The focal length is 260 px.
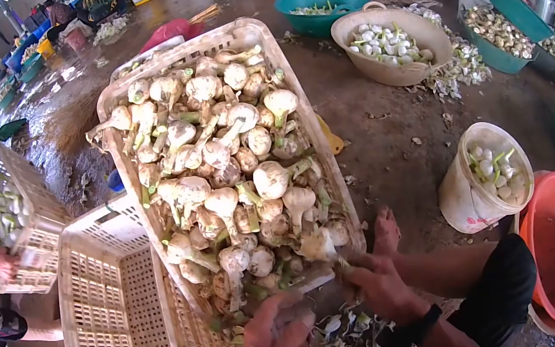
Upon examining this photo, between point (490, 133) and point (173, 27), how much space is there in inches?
54.35

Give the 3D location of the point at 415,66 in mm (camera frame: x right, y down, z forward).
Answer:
(521, -412, 840)

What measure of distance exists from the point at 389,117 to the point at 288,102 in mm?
684

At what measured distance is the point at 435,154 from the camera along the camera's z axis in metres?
0.859

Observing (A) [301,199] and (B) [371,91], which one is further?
(B) [371,91]

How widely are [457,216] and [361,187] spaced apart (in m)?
0.337

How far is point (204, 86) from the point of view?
16.23 inches

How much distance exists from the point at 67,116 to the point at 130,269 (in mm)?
1236

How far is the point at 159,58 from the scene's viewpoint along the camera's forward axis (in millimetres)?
418

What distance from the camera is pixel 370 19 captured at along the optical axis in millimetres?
1153

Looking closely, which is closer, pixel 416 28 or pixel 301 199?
pixel 301 199

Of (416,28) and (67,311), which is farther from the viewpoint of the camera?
(416,28)

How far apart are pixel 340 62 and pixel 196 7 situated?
1841 millimetres

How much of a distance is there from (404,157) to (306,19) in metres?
0.942

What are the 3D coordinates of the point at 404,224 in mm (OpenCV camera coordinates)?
(398, 151, 748)

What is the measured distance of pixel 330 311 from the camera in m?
0.651

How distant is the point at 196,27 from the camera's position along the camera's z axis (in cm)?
139.3

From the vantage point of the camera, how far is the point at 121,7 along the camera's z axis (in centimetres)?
274.4

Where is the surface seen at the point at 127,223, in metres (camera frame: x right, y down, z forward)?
(-0.432, 0.137, 0.663)

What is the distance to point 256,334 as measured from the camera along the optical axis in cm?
25.7

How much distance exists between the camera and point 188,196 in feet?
1.252
